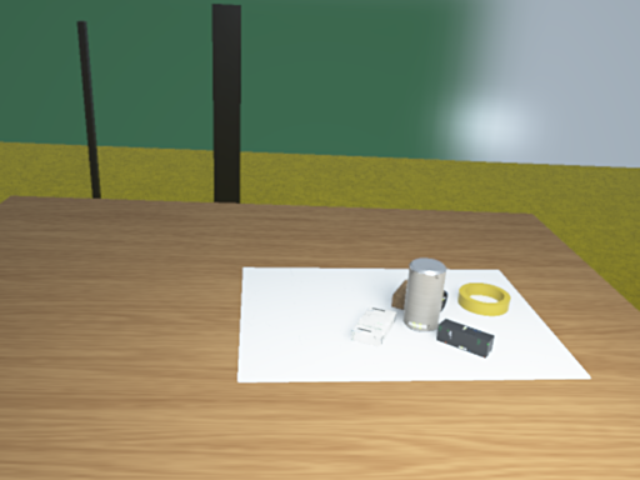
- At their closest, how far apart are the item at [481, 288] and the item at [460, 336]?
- 4.4 inches
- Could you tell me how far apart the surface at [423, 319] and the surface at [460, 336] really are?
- 3.0 inches
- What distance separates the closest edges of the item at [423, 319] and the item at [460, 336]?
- 0.6 inches
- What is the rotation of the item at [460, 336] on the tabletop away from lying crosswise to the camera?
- 35 degrees
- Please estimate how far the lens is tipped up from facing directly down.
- 68 degrees
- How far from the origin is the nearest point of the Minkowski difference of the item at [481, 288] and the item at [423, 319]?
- 3.4 inches
